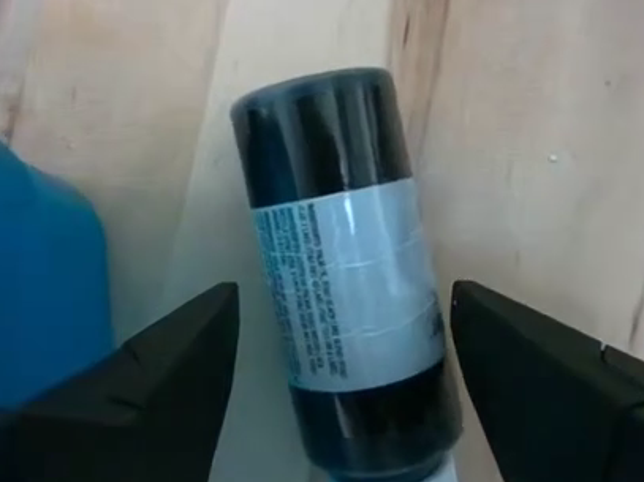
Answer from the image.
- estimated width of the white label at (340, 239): 0.029 meters
